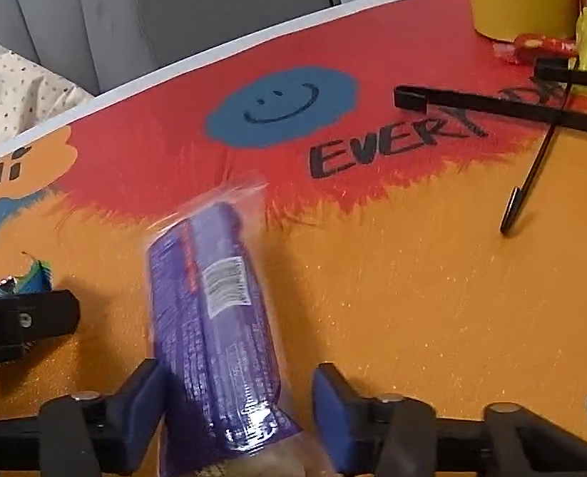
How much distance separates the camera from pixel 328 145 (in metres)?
0.28

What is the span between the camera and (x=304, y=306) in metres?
0.20

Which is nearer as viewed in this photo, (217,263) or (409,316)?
(217,263)

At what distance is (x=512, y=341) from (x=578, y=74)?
168 millimetres

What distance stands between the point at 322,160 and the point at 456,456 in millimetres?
193

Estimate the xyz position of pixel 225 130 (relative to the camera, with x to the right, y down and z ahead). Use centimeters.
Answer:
(-4.0, -6.4, 31.1)

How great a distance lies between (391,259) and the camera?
0.21 m

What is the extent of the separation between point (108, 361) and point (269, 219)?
0.312 ft

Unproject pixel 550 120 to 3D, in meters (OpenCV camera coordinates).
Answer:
(0.127, -0.057, 0.236)

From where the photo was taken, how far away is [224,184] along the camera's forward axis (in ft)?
0.89

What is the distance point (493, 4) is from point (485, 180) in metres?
0.16

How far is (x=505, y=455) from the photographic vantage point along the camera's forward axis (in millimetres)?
75

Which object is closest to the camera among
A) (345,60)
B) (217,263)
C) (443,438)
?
(443,438)

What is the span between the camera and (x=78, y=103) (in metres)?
0.84

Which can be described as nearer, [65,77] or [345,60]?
[345,60]

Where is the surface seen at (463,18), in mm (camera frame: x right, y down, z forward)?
(130, -164, 362)

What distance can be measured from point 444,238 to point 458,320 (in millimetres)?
41

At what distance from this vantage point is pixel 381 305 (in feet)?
0.63

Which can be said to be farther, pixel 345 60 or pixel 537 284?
pixel 345 60

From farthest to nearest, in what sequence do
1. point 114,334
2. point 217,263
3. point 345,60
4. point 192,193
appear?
point 345,60 → point 192,193 → point 114,334 → point 217,263

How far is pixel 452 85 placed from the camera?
0.29 m

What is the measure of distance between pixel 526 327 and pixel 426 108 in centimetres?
13.8

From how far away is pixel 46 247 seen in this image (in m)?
0.27
